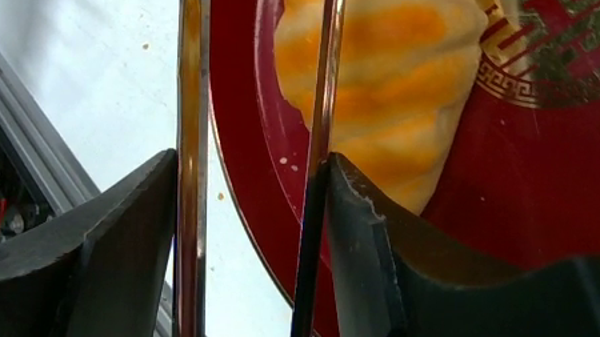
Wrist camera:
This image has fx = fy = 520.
**Which side of the frame, left or right, holds the striped croissant at 414,19?**
Right

**Would the striped croissant at 414,19 mostly fit inside a crop of the image's right half?**
Yes

